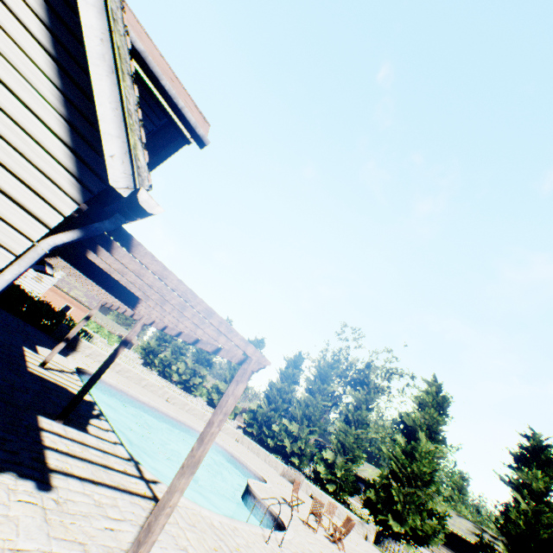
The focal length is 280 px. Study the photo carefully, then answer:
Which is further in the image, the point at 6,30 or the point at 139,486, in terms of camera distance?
the point at 139,486

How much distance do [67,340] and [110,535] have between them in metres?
8.57

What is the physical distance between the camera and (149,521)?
346 cm

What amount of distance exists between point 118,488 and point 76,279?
24.3ft

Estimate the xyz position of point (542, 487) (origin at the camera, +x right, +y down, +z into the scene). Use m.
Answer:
(17.52, 13.93, 18.23)

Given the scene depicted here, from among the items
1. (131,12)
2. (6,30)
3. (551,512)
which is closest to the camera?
(6,30)

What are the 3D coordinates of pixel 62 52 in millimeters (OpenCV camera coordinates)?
(-1940, -2034, 2508)

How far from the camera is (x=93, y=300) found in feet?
148

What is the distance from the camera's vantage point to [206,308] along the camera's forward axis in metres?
3.84

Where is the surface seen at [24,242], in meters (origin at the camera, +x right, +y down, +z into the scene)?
(-2.17, -0.29, 2.38)

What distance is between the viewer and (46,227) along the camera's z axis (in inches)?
97.4

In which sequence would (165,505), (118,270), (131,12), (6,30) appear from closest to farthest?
(6,30), (165,505), (118,270), (131,12)

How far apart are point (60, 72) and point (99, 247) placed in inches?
94.7

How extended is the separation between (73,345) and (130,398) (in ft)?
19.8

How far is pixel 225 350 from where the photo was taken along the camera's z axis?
4.99 metres

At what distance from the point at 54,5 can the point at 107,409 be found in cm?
1890

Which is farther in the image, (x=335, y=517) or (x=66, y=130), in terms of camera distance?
(x=335, y=517)

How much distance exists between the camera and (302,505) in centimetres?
1620

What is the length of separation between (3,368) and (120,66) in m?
9.29

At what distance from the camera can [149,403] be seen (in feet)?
58.6

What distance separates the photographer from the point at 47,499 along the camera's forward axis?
395cm

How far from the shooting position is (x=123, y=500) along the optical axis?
202 inches

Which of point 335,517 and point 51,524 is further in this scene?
point 335,517
